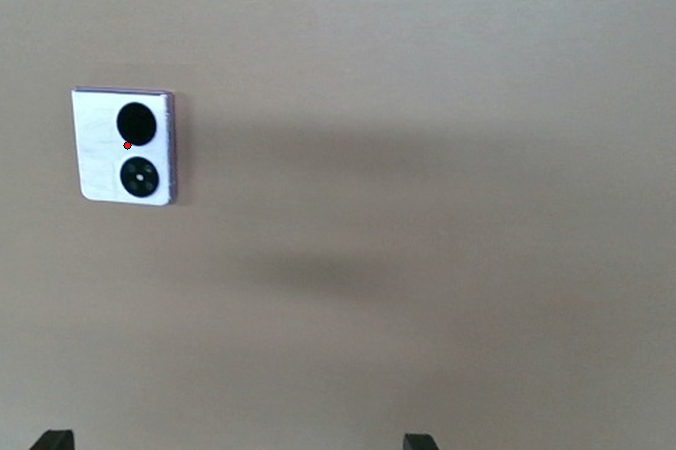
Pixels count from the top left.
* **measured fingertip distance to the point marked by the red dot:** 29.2 cm
